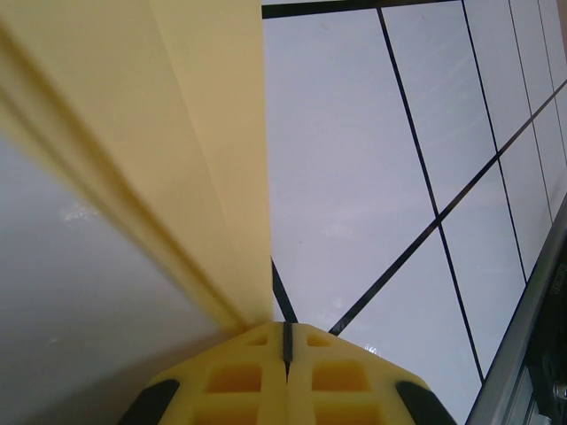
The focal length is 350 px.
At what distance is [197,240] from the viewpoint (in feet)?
0.274

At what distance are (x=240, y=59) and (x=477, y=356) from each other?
191 mm

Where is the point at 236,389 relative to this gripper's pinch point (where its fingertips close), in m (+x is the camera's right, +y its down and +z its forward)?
(-0.011, 0.002, -0.022)

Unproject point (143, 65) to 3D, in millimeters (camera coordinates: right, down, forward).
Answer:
(-30, -32, 76)

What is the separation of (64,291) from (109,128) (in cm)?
3.3

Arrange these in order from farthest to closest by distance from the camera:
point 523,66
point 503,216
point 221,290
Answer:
1. point 523,66
2. point 503,216
3. point 221,290

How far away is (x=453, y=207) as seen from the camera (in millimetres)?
177

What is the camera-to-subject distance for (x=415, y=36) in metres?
0.161

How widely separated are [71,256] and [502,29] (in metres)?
0.302

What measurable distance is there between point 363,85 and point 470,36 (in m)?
0.124

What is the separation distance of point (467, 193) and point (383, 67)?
9.1cm

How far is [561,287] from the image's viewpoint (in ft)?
0.943

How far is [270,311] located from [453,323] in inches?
4.59

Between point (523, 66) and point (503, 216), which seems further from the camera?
point (523, 66)

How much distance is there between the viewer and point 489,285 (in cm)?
20.4

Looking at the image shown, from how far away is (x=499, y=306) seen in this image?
213mm

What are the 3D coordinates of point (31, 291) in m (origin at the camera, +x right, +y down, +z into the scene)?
(-0.045, 0.014, 0.062)

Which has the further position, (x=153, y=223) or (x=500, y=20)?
(x=500, y=20)

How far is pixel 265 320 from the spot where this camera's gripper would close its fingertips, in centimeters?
0.8

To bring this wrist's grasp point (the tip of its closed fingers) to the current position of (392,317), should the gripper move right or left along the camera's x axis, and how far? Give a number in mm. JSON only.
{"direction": "right", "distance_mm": 42}

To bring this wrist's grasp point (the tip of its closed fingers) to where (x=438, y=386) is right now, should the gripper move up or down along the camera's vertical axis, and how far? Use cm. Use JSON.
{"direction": "down", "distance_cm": 4.4}

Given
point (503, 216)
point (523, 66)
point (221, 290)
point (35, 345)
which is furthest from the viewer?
point (523, 66)

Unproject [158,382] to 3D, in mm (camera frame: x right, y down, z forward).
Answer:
(-22, 30, 63)

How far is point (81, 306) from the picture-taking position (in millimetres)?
67

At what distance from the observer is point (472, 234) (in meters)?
0.191

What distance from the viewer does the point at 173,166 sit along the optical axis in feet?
0.263
